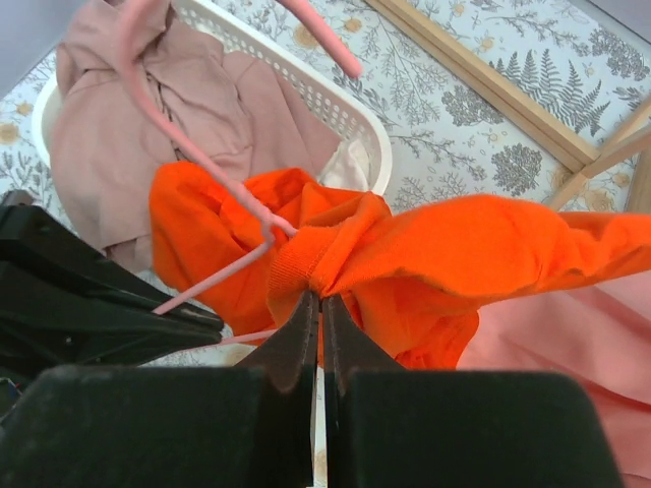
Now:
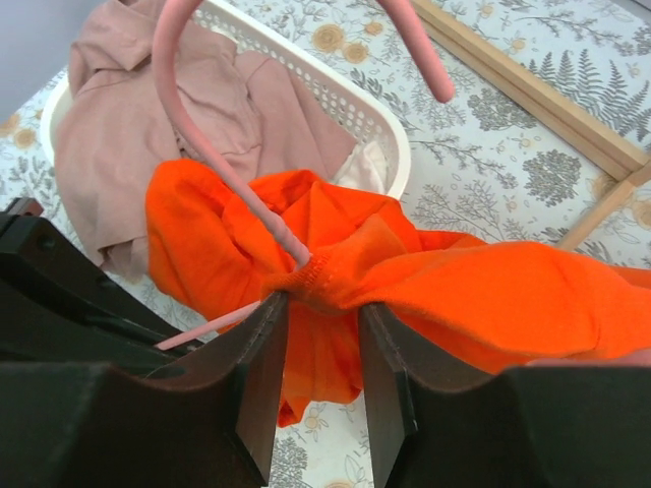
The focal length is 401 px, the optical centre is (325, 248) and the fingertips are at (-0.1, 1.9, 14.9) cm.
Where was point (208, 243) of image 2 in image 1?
[210, 239]
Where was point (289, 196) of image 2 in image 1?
[280, 193]
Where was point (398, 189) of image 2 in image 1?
[381, 185]
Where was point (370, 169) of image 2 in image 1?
[355, 166]
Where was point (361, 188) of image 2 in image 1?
[346, 183]
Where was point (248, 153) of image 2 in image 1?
[241, 153]
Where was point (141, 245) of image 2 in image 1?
[145, 243]
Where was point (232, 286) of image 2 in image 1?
[234, 276]
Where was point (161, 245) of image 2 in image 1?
[166, 243]
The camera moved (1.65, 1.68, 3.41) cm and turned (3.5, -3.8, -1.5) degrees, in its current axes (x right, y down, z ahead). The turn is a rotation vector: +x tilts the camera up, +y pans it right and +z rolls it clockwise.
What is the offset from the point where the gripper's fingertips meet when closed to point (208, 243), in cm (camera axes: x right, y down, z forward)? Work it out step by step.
Same point in image 1: (210, 239)
Lens distortion: small
Without the rotation = (210, 239) rotated by (-3.5, 3.8, 1.5) degrees = (238, 261)
Parallax in x = 238 - 208 = 30 px
Pixels from centre = 238 - 325 = -87 px
Depth = (focal length × move right - pixels from centre × move ahead) / parallax = (401 × 1.65 - (-87) × 3.41) / 30 = (661.65 - (-296.67)) / 30 = 958.32 / 30 = 31.9 cm
Right of the camera = (x - centre x) × depth / focal length = (208 - 325) × 31.9 / 401 = -9.3 cm
Down from the camera = (y - centre y) × depth / focal length = (243 - 248) × 31.9 / 401 = -0.4 cm
From the fingertips = (right, down, depth) - fingertips = (-9.3, -0.4, 31.9) - (-0.1, 1.9, 14.9) = (-9.2, -2.3, 17.0) cm
Would the fingertips close on that exact spot? no
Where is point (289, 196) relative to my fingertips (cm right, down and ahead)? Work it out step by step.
Same point in image 1: (280, 193)
Lens distortion: small
Without the rotation = (280, 193) rotated by (-3.5, 3.8, 1.5) degrees = (308, 217)
Parallax in y = 217 - 196 = 21 px
Pixels from centre = 217 - 248 = -31 px
Depth = (focal length × move down - pixels from centre × move ahead) / parallax = (401 × 1.68 - (-31) × 3.41) / 21 = (673.68 - (-105.71)) / 21 = 779.39 / 21 = 37.1 cm
Right of the camera = (x - centre x) × depth / focal length = (289 - 325) × 37.1 / 401 = -3.3 cm
Down from the camera = (y - centre y) × depth / focal length = (196 - 248) × 37.1 / 401 = -4.8 cm
From the fingertips = (right, down, depth) - fingertips = (-3.3, -4.8, 37.1) - (-0.1, 1.9, 14.9) = (-3.2, -6.7, 22.2) cm
Would the fingertips close on that exact spot? no
